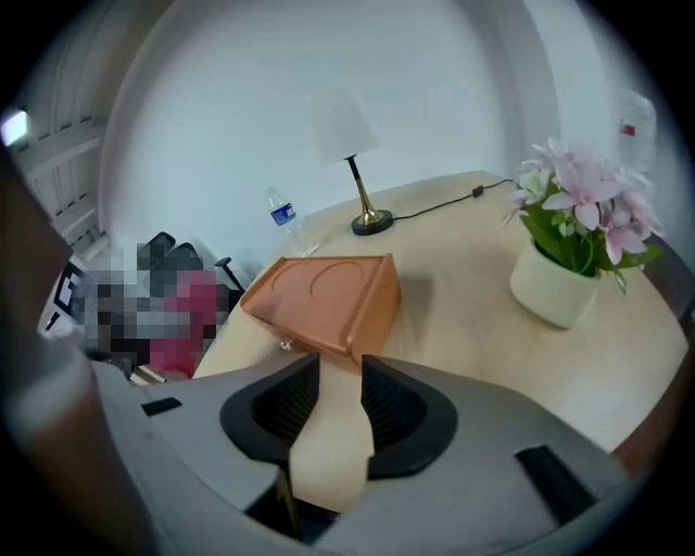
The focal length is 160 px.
Q1. Taking 30 centimetres as the threshold, is the spot at pixel (388, 139) beyond it from the camera?
(A) No (B) Yes
A1. B

Q2. Hey, which is nearer the camera, the spot at pixel (214, 227) or the spot at pixel (402, 300)?
(A) the spot at pixel (214, 227) (B) the spot at pixel (402, 300)
A2. B

Q3. Please report the distance between the lens and the spot at pixel (348, 272).
(A) 23.3 centimetres (B) 14.4 centimetres
A3. A

Q4. Depth reading at the spot at pixel (281, 139)?
(A) 20.3 centimetres (B) 66.9 centimetres (C) 36.9 centimetres (D) 121.4 centimetres
A4. B

Q5. The spot at pixel (214, 227) from the spot at pixel (281, 139), distance?
(A) 133.0 centimetres (B) 85.2 centimetres
A5. B

Q6. Tell me how far into the scene the spot at pixel (293, 201) sits, measured from the camera.
(A) 87.7 centimetres (B) 128.6 centimetres (C) 188.7 centimetres
A6. A

Q7. depth of the spot at pixel (236, 139)
(A) 132.6 centimetres (B) 66.4 centimetres
A7. B

